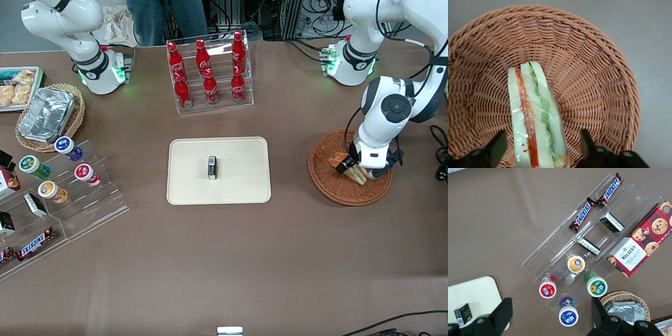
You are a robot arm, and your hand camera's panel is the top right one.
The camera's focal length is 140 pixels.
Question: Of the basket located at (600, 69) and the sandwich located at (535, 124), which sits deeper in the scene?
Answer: The basket.

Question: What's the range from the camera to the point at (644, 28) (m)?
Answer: 0.224 m.

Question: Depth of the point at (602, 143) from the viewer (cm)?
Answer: 22.5 cm.

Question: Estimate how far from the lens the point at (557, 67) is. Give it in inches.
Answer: 8.8 in.

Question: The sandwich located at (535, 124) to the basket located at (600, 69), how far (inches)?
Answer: 4.9 in.

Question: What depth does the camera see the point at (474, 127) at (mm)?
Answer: 239 mm.

